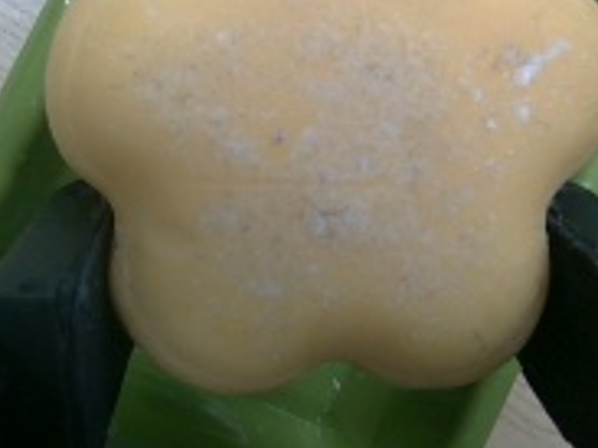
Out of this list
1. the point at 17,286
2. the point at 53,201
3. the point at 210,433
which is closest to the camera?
the point at 17,286

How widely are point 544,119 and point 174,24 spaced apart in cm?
3.8

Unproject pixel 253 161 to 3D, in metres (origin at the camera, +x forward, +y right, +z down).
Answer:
(0.069, -0.004, -0.006)

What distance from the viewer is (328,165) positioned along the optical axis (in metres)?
0.070

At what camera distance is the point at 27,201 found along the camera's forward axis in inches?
3.59

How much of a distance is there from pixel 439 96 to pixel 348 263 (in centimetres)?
1.9

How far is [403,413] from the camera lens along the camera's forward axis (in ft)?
0.436

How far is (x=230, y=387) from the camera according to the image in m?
0.076

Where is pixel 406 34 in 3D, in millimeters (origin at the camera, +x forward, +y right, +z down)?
(70, 11, -19)

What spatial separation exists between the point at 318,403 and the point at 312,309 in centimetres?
7.4

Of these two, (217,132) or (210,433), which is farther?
(210,433)

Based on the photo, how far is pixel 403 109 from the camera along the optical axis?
70 mm

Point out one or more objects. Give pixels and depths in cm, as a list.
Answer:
- orange flower-shaped soap bar (338,106): 6.9 cm

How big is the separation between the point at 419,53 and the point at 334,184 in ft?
0.051

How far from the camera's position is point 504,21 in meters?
0.072

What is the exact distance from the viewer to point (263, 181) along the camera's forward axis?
7.0cm

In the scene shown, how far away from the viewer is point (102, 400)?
7.7 cm

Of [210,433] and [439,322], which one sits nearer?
[439,322]
